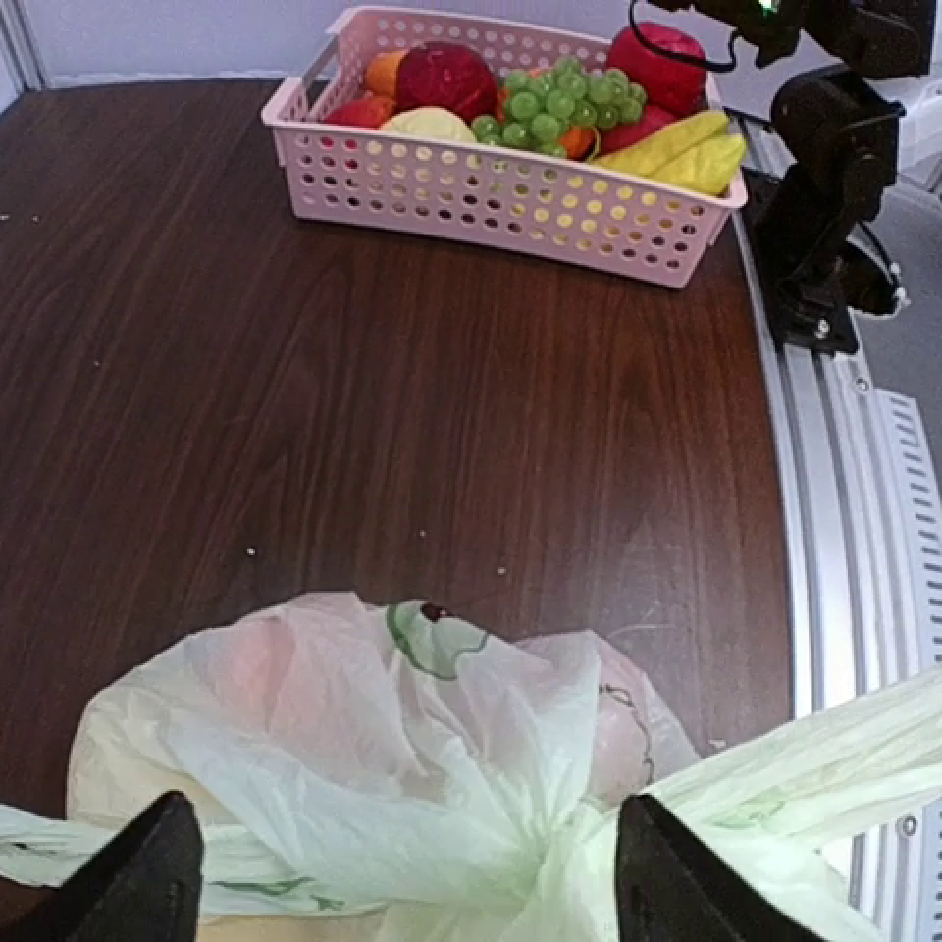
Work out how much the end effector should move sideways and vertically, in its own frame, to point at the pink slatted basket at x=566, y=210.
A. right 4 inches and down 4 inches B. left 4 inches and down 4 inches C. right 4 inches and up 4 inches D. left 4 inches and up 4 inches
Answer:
C
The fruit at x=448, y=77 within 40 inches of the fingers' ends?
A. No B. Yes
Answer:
B
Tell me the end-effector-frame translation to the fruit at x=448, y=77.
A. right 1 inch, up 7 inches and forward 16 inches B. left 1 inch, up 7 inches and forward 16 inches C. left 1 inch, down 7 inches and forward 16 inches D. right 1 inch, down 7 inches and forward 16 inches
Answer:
A
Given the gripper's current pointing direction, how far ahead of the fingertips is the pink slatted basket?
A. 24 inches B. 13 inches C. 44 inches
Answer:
B
